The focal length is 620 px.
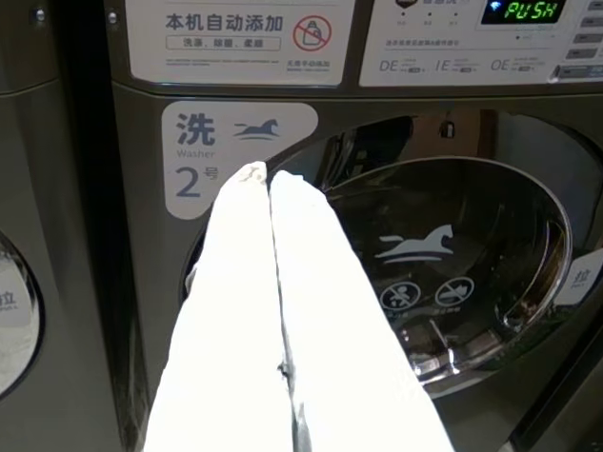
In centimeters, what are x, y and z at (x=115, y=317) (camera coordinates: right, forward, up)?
(-27.1, 88.6, -13.2)

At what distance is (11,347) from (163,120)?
417 millimetres

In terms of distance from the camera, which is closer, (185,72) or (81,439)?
(185,72)

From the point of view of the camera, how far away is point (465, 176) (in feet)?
2.364

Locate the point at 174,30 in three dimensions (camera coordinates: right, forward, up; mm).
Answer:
(-109, 529, 168)

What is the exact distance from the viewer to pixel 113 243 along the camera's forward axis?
0.793m

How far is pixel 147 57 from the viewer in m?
0.545

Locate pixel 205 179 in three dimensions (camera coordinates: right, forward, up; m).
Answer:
(-0.101, 0.644, 0.049)

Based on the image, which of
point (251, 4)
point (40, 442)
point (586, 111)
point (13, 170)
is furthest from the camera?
point (40, 442)

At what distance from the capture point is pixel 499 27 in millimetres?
573

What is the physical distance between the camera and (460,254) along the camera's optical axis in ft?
2.662

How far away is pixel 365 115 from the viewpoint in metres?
0.616

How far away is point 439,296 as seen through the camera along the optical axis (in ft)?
2.809

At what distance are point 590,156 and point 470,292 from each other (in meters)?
0.234

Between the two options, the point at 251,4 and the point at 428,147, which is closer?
the point at 251,4

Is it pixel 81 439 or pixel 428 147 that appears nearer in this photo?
pixel 428 147

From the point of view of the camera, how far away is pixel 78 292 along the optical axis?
2.549 ft

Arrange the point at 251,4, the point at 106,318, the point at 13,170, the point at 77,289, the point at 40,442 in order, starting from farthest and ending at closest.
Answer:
the point at 40,442, the point at 106,318, the point at 77,289, the point at 13,170, the point at 251,4

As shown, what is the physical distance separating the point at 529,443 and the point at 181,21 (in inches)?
42.24

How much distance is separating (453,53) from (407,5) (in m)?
0.069

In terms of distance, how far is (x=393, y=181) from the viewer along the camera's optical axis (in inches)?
27.79

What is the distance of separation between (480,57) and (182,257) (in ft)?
1.235

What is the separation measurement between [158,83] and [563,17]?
0.357 meters
